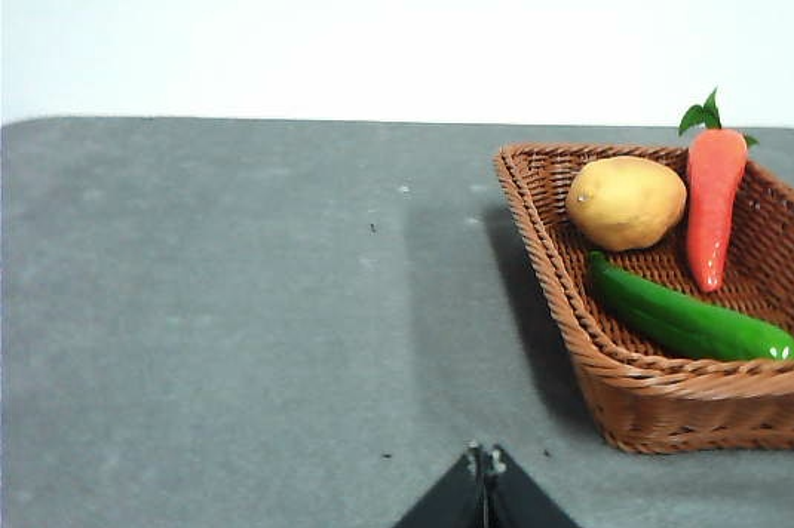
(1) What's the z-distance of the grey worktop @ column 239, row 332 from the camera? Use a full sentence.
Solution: Along the camera's viewing axis, the grey worktop @ column 239, row 332 is 37.7 cm out.
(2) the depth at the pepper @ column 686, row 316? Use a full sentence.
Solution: The distance between the lens and the pepper @ column 686, row 316 is 35.2 cm.
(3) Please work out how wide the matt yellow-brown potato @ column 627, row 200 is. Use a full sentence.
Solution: The width of the matt yellow-brown potato @ column 627, row 200 is 8.2 cm.
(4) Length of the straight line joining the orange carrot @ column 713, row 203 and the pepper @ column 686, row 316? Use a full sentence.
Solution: Measured in 3D, the distance from the orange carrot @ column 713, row 203 to the pepper @ column 686, row 316 is 13.5 cm.
